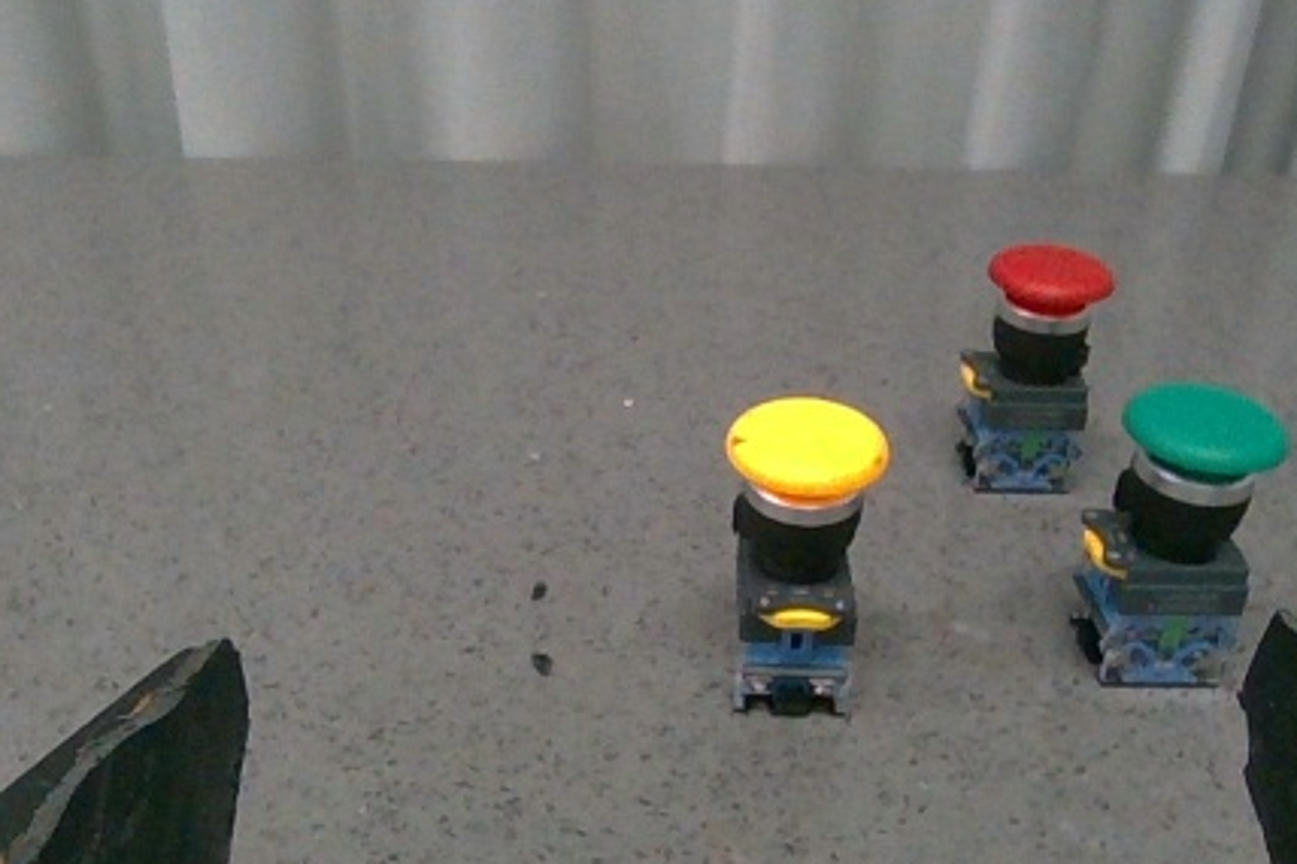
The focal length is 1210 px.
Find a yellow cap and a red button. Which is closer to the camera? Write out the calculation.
Yellow cap: pixel (807, 450), depth ~ 28.8 cm
Red button: pixel (1043, 277), depth ~ 37.1 cm
Comparison: 28.8 < 37.1
Closer to the camera: yellow cap
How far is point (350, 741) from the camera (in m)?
0.30
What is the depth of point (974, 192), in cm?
66.6
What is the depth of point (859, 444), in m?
0.29
